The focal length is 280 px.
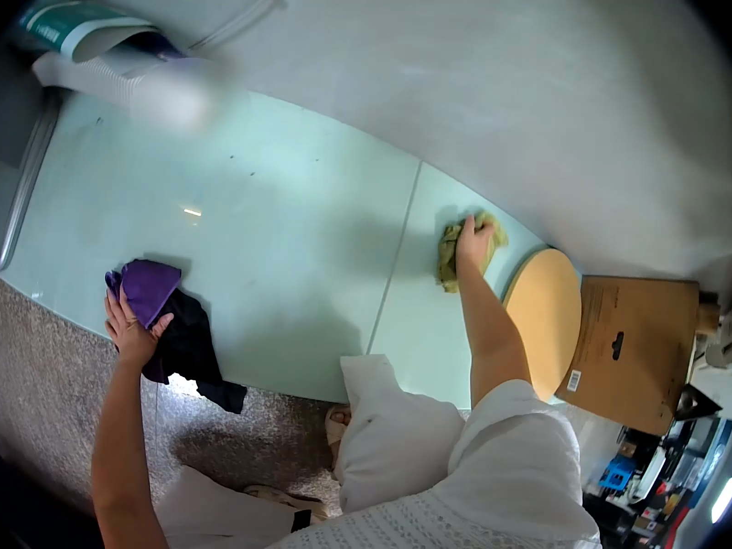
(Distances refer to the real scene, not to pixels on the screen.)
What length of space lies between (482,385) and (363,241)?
30.4 centimetres

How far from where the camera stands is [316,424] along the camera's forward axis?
55.0 cm

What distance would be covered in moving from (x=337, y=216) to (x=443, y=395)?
1.429 feet

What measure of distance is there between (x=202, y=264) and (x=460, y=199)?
1.696ft

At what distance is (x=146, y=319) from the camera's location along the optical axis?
311mm

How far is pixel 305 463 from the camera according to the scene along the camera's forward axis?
536 millimetres

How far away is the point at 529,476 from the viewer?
0.439 ft

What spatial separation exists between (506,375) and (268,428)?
18.94 inches

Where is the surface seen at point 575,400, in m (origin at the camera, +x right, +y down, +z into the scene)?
(0.700, 0.409, 0.670)

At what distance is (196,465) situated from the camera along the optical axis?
1.458ft

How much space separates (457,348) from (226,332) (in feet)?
1.47

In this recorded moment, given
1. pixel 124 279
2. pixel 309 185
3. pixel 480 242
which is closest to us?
pixel 124 279

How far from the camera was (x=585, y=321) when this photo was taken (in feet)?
2.42

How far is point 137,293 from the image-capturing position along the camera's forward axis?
1.027 feet

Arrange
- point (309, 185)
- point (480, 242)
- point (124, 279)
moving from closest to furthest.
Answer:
point (124, 279), point (309, 185), point (480, 242)

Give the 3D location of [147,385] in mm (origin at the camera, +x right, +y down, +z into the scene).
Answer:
(-448, 225, 413)

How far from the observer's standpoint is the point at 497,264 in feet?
2.01

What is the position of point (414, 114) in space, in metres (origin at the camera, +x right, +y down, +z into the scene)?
(0.078, -0.254, 0.389)

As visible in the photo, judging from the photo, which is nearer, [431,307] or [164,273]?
[164,273]

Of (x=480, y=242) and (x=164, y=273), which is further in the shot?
(x=480, y=242)

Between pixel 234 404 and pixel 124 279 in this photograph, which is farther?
pixel 234 404

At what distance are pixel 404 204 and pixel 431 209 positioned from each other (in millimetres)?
65

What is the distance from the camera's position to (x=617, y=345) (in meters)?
0.60
